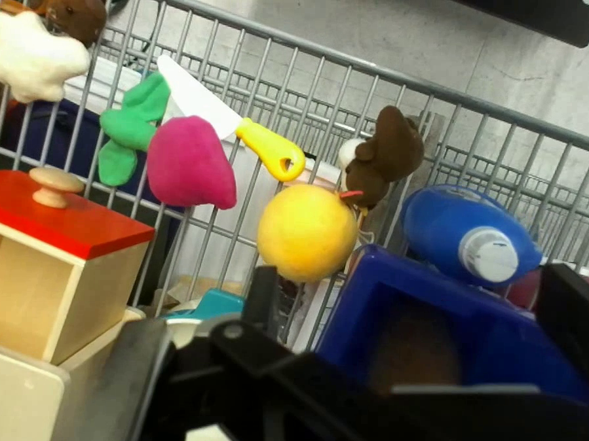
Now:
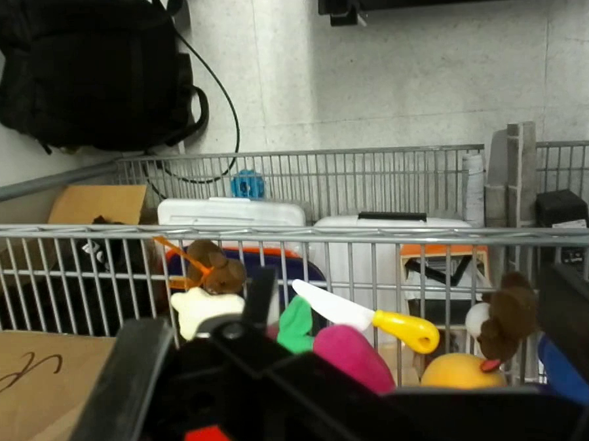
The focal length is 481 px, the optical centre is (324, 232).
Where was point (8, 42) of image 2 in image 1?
out of view
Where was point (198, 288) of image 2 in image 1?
[35, 16]
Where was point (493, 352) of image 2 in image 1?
[357, 184]
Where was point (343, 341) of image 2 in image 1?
[194, 129]
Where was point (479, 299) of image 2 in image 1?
[359, 145]
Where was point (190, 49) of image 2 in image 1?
out of view
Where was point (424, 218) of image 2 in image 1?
[316, 161]
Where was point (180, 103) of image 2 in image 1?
out of view
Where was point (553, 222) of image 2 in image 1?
hidden
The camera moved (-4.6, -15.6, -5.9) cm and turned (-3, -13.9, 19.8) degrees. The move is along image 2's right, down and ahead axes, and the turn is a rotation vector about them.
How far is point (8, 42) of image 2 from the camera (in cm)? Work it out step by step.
Match in image 1: out of view, so can't triangulate
Depth: about 82.0 cm
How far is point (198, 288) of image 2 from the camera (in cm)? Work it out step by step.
Match in image 1: (35, 16)
Lens distortion: small
With the camera's turn undone = (35, 16) rotated by (3, 13.9, -19.8) degrees = (119, 95)
Shift in y = 95 - 288 = -193 px
Pixels from centre = 95 - 232 = -137 px
Depth = (focal length * move down - pixels from centre * move ahead) / shift = (481 * (-15.6) - (-137) * (-5.9)) / (-193) = (-7503.6 - 808.3) / (-193) = -8311.9 / (-193) = 43.1 cm
